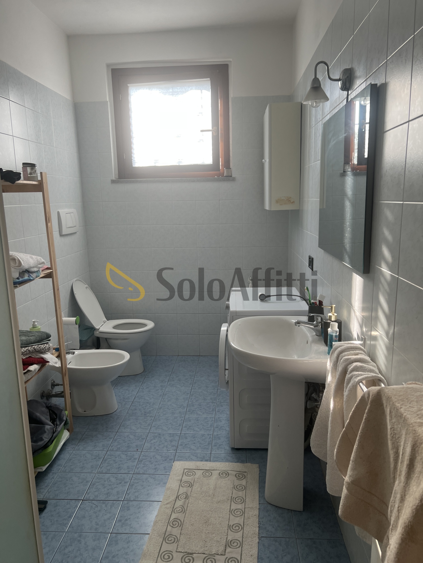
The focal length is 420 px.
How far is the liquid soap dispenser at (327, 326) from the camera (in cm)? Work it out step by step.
Endpoints: (327, 306), (326, 345)
Actual size ≈ 15.8 cm
Size in pixels = √((327 - 326)² + (345 - 306)²) = 39 px
Distance from the camera = focal length · actual size / size in pixels = 420 · 15.8 / 39 = 170.2 cm
